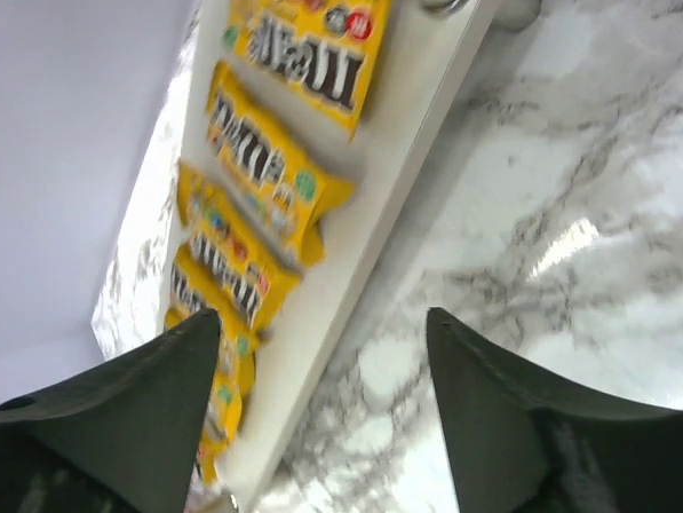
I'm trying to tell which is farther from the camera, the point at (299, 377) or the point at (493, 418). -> The point at (299, 377)
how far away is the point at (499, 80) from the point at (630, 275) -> About 11.7 centimetres
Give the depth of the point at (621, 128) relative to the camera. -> About 20.0 centimetres
